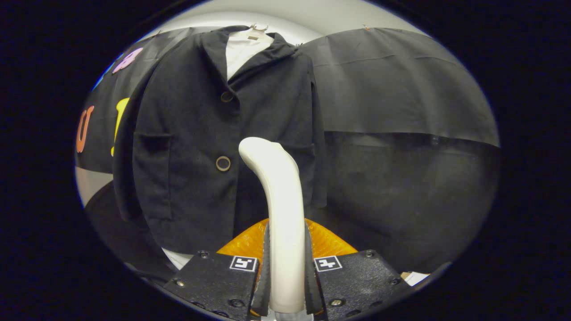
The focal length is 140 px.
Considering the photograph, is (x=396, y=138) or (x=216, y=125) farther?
(x=396, y=138)

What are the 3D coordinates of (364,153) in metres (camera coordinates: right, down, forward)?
(0.241, -0.032, 0.421)

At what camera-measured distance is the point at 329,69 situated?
1.617 feet

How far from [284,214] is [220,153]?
0.137 meters

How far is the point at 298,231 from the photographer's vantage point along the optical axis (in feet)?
0.331

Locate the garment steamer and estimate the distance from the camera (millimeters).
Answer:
[279,214], 110 millimeters

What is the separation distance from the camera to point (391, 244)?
1.106 feet

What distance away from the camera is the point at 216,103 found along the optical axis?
0.598 feet

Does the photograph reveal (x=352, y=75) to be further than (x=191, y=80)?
Yes

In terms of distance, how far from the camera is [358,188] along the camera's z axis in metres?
0.438

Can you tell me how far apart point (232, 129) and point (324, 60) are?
0.650 meters

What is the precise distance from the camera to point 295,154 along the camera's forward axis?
0.257 m

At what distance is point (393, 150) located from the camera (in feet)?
1.139

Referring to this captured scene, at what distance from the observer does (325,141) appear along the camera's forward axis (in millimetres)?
519

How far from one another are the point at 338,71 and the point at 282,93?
0.415 metres

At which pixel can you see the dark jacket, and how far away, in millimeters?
(200,147), 172 millimeters

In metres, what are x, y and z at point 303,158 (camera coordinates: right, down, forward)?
(0.025, -0.007, 0.269)

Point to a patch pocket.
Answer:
(153, 142)

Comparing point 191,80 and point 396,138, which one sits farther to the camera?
point 396,138

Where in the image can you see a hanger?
(260, 27)

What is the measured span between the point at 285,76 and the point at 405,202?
51.5cm
